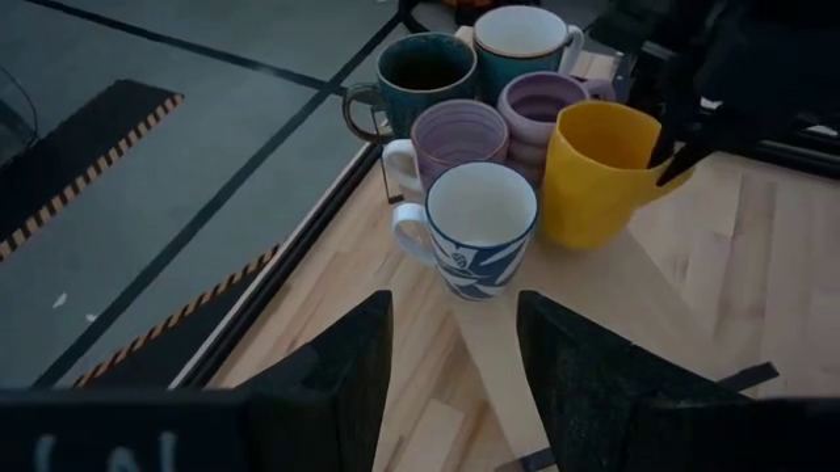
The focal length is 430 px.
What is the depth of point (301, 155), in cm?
192.9
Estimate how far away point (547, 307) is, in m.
0.094
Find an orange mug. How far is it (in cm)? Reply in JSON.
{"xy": [597, 171], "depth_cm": 29.8}
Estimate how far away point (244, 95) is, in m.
2.203
